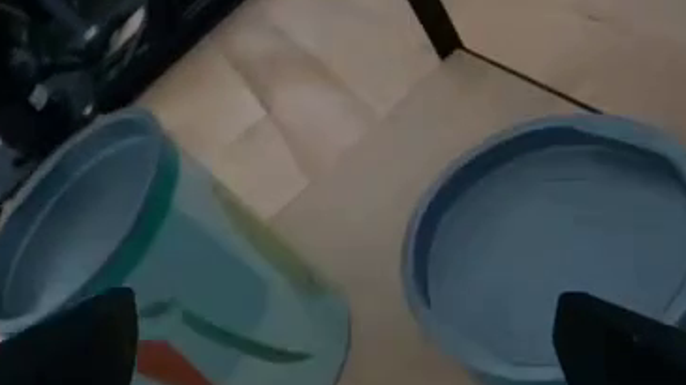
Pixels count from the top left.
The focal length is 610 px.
For the spot at (551, 81) and the short teal can at (564, 265), which is farther from the camera?
Answer: My answer is the spot at (551, 81).
I want to know how far the spot at (183, 335) is from the camera. [centimetres]
Answer: Depth: 14.2cm.
Report the point-to-point distance between the short teal can at (564, 265) and the spot at (66, 154). [centimetres]
Answer: Roughly 13.8cm in a straight line.
